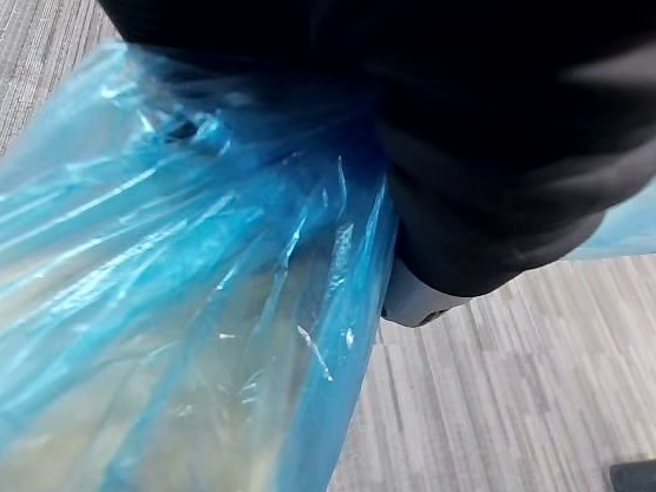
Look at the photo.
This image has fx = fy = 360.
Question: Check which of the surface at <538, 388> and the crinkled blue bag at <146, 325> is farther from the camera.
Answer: the surface at <538, 388>

